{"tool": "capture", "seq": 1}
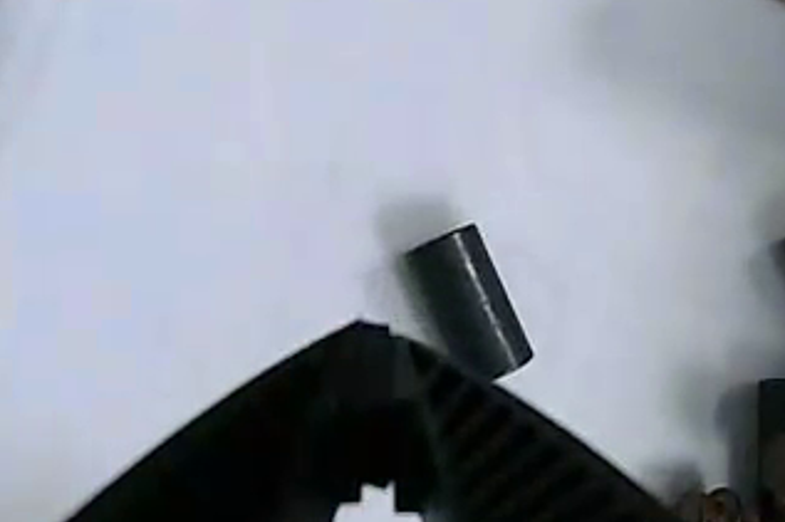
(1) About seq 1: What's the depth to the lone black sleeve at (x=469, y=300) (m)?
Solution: 0.243 metres
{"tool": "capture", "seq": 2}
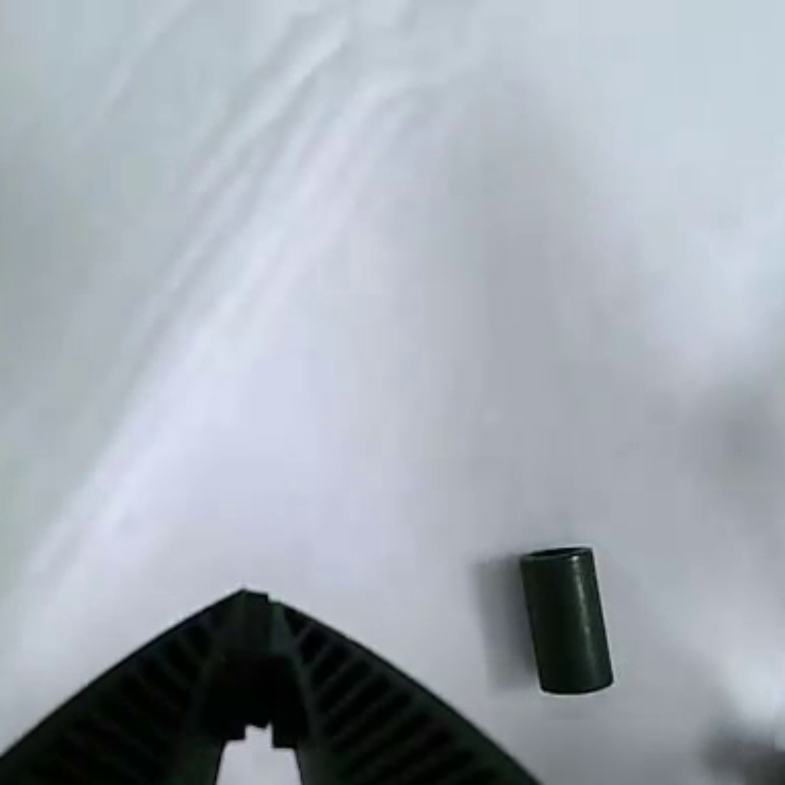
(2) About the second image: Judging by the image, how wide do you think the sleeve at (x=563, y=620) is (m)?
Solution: 0.017 metres
